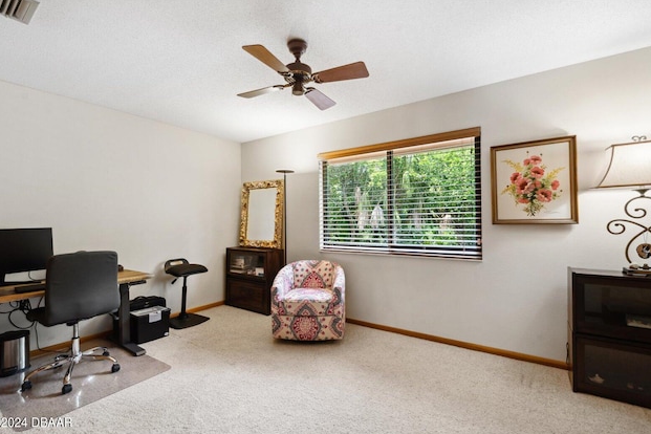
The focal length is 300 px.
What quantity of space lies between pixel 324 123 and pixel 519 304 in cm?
293

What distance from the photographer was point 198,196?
4.24 m

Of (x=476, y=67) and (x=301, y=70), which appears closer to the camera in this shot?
(x=301, y=70)

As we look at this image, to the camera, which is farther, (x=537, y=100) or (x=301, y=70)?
(x=537, y=100)

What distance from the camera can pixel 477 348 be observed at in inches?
113

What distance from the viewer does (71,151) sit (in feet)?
10.1

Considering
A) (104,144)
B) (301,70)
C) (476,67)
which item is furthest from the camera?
(104,144)

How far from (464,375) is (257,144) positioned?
395cm

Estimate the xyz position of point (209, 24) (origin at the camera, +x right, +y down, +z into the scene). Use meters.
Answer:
(-0.75, -1.24, 1.95)

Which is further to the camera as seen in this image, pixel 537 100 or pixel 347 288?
pixel 347 288

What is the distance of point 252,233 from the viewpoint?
4.60m

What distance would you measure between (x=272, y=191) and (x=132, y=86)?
6.79 feet

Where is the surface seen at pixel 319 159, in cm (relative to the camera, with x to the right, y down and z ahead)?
(-9, -76, 401)

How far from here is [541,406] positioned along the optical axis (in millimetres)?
2018

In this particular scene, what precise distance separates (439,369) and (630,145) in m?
2.15

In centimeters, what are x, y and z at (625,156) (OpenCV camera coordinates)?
(207, -42, 209)

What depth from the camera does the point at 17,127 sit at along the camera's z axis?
9.07 ft

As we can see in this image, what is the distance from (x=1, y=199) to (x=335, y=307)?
3.17m

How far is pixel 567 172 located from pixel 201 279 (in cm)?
434

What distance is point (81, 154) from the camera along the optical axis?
10.3ft

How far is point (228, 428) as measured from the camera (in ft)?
5.94

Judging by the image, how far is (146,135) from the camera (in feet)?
12.1

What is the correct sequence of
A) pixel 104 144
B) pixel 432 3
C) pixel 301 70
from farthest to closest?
pixel 104 144 → pixel 301 70 → pixel 432 3
